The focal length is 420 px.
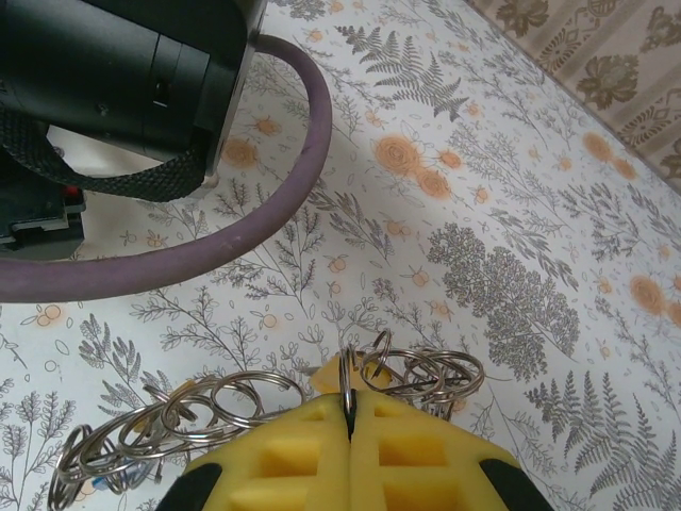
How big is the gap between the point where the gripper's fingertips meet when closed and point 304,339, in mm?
198

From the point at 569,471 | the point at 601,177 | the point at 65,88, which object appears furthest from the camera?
the point at 601,177

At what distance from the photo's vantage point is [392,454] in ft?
0.238

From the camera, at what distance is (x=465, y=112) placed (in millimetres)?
435

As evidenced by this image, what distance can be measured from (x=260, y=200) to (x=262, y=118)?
0.267 feet

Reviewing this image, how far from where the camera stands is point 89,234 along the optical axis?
273mm

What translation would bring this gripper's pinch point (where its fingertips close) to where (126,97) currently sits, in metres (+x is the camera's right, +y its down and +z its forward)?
(-0.052, -0.073, 0.003)

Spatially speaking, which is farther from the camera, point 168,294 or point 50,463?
point 168,294

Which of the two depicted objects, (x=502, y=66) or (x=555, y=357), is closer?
(x=555, y=357)

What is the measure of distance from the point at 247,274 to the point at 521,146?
12.74 inches

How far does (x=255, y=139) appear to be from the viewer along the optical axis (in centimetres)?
34.3

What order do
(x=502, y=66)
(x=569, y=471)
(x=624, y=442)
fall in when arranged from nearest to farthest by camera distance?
(x=569, y=471) → (x=624, y=442) → (x=502, y=66)

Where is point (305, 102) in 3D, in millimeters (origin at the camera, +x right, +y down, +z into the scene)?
(-34, -138, 376)

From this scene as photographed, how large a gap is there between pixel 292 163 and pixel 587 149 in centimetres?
35.1

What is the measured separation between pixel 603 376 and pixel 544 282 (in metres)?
0.091

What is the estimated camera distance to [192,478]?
0.061 m

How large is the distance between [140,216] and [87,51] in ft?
0.710

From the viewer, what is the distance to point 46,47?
0.089m

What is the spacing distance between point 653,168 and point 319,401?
1.899ft

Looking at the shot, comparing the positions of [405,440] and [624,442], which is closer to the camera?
[405,440]

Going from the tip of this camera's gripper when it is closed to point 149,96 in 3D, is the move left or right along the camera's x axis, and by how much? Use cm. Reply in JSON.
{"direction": "left", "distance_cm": 4.7}

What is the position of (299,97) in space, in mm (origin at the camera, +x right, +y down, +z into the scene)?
(-40, -143, 376)

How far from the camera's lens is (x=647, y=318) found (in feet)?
1.288

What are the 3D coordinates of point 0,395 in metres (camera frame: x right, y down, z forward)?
(-0.188, 0.077, 0.225)

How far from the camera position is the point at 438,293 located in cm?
33.5

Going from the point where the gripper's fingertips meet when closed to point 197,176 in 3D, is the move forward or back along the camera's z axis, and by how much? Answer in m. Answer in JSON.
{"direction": "forward", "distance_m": 0.021}

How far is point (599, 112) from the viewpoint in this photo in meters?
0.527
